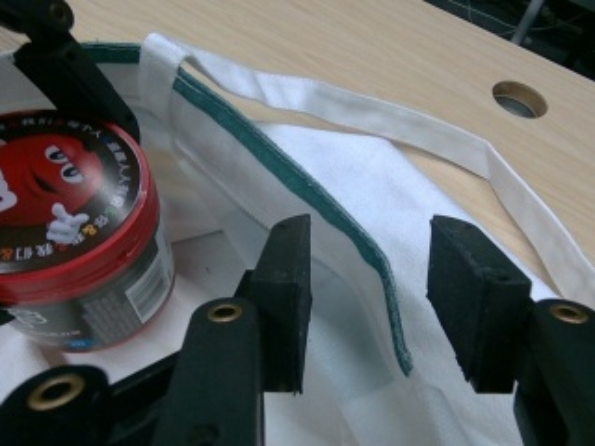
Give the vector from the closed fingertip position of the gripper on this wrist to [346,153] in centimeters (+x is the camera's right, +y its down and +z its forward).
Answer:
(0.7, -4.3, 10.1)

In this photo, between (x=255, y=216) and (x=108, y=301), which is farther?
(x=255, y=216)

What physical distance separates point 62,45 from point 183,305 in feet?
0.418

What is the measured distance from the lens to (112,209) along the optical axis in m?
0.128

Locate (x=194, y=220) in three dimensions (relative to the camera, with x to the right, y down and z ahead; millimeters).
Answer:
(-53, -1, 217)

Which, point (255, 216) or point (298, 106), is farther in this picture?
point (298, 106)

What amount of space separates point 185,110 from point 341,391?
0.426 feet

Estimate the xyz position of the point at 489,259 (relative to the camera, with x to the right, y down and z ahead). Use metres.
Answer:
(0.038, 0.007, 0.076)

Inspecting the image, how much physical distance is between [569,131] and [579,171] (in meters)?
0.048

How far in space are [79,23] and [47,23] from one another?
0.263 meters

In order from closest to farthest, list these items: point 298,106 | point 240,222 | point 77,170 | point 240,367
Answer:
point 240,367 < point 77,170 < point 240,222 < point 298,106

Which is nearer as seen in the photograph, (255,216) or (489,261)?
(489,261)

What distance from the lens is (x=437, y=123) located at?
10.86 inches

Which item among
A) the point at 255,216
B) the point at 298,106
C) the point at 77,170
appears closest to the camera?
the point at 77,170

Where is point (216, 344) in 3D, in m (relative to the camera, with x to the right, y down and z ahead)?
(-0.012, 0.018, 0.062)

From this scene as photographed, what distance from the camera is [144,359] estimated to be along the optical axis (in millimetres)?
197

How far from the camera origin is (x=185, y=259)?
0.227 meters

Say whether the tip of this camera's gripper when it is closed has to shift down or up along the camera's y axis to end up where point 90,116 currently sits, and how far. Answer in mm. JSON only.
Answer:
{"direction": "up", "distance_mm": 43}

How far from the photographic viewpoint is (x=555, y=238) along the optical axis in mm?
229

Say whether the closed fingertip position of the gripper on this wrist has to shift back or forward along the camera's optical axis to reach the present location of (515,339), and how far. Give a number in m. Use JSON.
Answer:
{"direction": "back", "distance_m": 0.040}

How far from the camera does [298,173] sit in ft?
0.464

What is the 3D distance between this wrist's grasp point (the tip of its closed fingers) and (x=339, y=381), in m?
0.066

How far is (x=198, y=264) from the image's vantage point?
0.741 ft

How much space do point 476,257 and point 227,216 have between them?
13.6cm

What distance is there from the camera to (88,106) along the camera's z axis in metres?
0.144

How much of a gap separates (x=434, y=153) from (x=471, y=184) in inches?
1.38

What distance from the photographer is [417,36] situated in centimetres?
37.6
